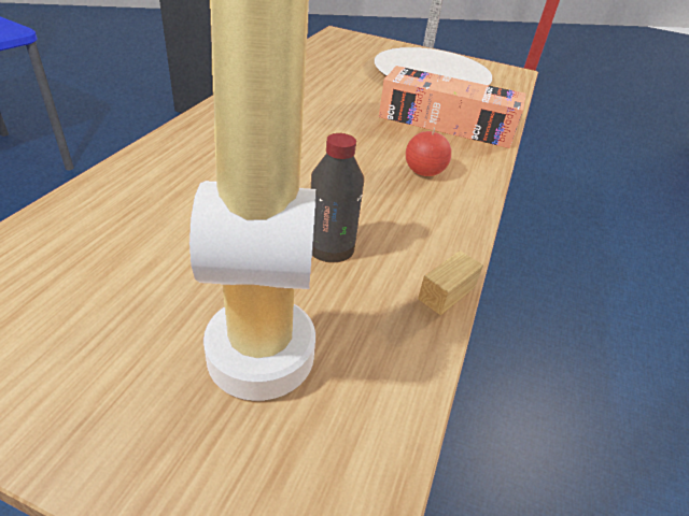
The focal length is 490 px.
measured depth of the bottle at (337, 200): 0.50m
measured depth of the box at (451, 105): 0.80m
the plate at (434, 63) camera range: 1.09m
